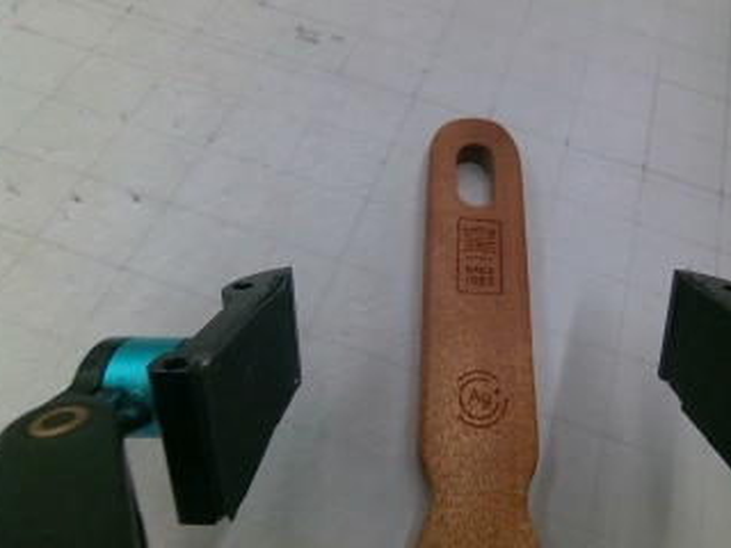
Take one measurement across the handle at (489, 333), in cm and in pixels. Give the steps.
Actual size ≈ 2.5 cm
Opposite edges: (421, 333), (531, 333)
Apparent size = 531 - 421 = 110 px
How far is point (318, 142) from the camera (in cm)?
13.9
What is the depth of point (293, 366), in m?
0.108
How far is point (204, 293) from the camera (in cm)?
11.8
